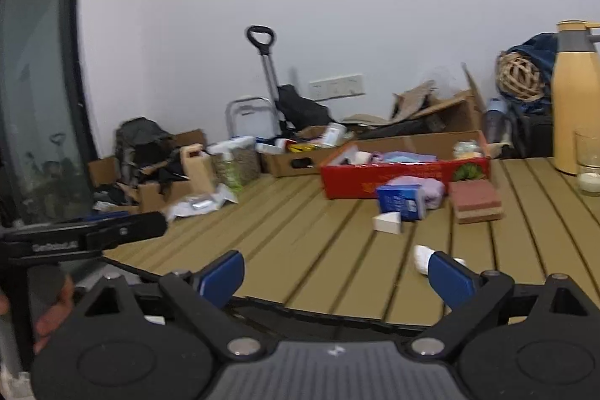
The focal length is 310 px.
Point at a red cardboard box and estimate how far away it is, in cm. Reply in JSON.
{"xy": [342, 180], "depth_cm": 61.0}
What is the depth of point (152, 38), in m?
1.604
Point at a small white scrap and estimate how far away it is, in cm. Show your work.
Pixel: (389, 222)
Opposite edges: (373, 222), (400, 222)
Size in the image = 400 - 373 = 27 px
Actual size ≈ 4.3 cm
Distance = focal length · actual size / size in the image = 310 · 4.3 / 27 = 49.4 cm
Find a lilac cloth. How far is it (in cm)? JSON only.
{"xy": [433, 188], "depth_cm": 51.0}
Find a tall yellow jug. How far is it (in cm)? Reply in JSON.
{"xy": [583, 92], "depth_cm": 43.8}
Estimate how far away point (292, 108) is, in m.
1.208
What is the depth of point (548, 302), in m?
0.067
